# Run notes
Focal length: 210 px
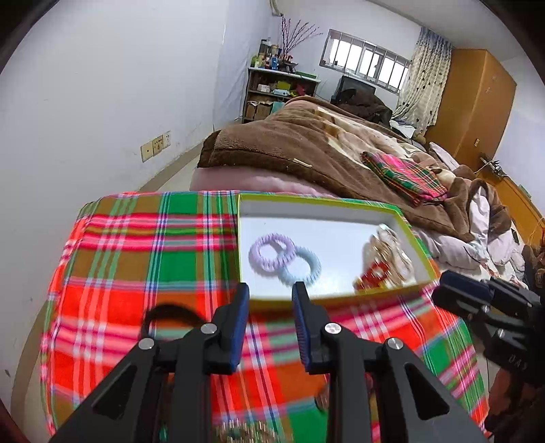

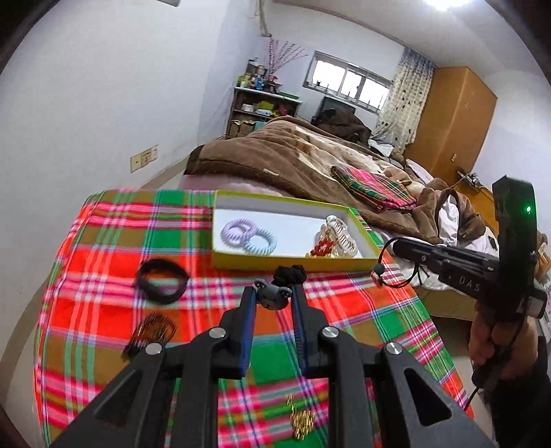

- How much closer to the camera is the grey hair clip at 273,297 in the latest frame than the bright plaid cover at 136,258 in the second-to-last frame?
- 9.2 cm
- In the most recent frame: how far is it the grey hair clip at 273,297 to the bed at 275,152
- Roughly 59.3 cm
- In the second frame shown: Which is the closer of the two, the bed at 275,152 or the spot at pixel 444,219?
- The bed at 275,152
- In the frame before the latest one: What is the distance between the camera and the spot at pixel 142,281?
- Roughly 19.3 cm
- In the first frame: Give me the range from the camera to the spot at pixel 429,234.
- Roughly 46.0 cm
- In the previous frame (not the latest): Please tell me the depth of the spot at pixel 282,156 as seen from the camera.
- Roughly 41.3 cm
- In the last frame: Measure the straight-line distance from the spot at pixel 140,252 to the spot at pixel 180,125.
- Roughly 133.9 cm
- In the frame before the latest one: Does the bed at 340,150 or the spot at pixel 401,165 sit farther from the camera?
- The spot at pixel 401,165
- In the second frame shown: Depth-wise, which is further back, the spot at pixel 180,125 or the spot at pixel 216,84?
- The spot at pixel 216,84
